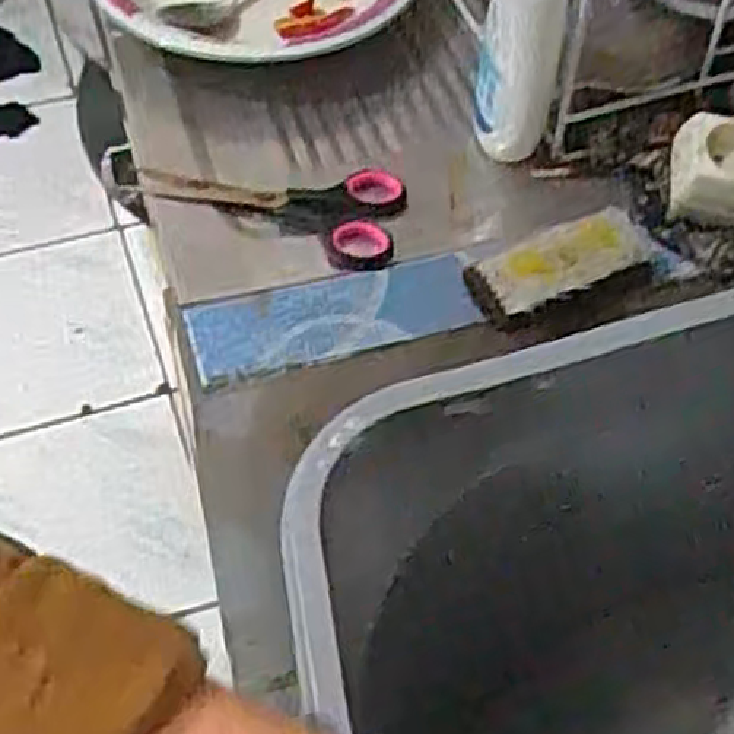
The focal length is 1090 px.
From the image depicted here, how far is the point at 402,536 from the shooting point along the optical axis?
1.457 ft

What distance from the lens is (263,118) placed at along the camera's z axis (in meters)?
0.687

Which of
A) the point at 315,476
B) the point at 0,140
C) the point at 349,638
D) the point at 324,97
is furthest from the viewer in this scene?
the point at 0,140

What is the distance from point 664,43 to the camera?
0.610 meters

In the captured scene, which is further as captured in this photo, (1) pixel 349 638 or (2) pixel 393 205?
(2) pixel 393 205

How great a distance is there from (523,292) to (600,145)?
0.127 metres

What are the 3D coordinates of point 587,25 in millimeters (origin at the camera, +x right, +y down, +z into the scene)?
(118, -183, 582)

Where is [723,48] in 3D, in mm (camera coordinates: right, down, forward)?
(204, -182, 620)

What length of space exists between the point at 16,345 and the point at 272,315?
1069 millimetres

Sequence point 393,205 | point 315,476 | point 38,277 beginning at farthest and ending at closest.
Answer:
1. point 38,277
2. point 393,205
3. point 315,476

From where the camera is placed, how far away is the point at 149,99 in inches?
27.32

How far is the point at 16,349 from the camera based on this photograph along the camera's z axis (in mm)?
1541

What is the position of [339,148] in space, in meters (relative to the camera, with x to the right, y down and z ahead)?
(-0.018, -0.141, 0.703)

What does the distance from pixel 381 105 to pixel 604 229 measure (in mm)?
182

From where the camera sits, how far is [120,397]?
1.453 metres

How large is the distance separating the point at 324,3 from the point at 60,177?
1083 mm

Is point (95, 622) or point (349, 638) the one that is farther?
point (349, 638)

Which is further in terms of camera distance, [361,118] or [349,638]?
[361,118]

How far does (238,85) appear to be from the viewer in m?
0.670

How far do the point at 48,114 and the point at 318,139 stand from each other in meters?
1.117

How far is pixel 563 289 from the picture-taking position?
1.824ft

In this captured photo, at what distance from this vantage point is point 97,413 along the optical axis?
141.9 centimetres

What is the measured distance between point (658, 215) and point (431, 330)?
0.500 feet
